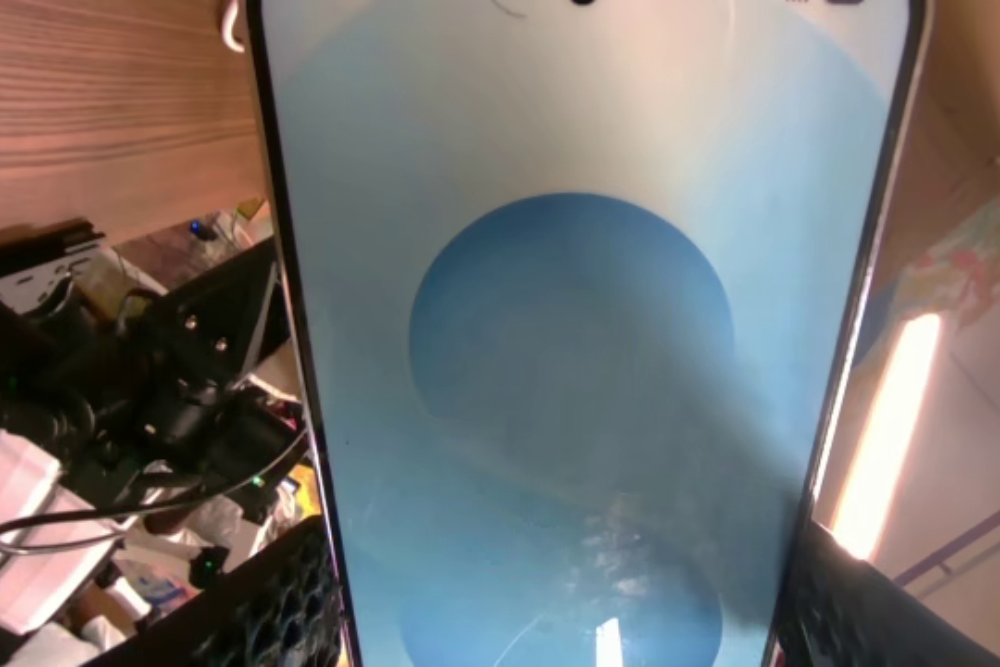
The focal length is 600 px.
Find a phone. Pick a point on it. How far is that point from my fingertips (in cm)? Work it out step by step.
Where the fingertips would meet: at (556, 547), depth ≈ 9.5 cm
Phone: at (580, 175), depth ≈ 6.8 cm
Ahead = object depth − fingertip depth = 6.8 − 9.5 = -2.7 cm
Right of the fingertips ≈ 0.3 cm
Down from the fingertips ≈ -5.2 cm
Distance = √(ahead² + right² + down²) = √((-2.7)² + 0.3² + (-5.2)²) = 5.9 cm
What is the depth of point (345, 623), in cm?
9.2
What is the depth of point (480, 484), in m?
0.08
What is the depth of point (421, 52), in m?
0.06
